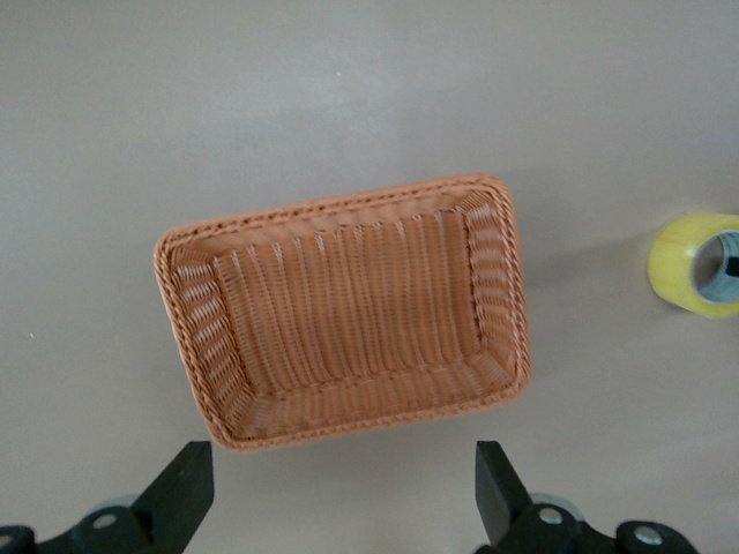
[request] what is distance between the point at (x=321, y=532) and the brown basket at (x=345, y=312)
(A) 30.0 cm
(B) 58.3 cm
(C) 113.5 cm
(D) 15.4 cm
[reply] (A)
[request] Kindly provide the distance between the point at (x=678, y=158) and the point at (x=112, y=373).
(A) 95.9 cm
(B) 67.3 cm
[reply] (B)
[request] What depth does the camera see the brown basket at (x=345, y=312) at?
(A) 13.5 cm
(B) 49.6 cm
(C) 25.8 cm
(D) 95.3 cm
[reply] (B)
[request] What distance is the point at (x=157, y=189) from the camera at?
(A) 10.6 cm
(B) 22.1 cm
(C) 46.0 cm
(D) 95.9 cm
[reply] (C)
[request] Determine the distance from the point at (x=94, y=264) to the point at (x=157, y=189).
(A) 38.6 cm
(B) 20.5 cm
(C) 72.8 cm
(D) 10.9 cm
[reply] (D)
